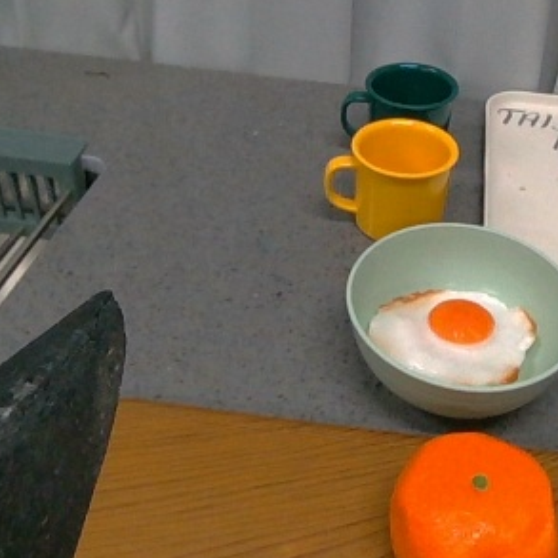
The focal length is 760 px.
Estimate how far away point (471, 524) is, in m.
0.309
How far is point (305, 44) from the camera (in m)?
0.759
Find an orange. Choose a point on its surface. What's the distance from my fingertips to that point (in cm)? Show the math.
Where the fingertips would meet: at (441, 320), depth ~ 10.2 cm
Orange: at (473, 509), depth ~ 31.2 cm
Forward = object depth - fingertip depth = 31.2 - 10.2 = 21.0 cm
Right of the fingertips ~ 3.5 cm
Down from the fingertips ~ 11.6 cm
Total distance = sqrt(forward**2 + right**2 + down**2) = sqrt(21.0**2 + 3.5**2 + 11.6**2) = 24.2 cm
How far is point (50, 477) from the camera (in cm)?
8.0
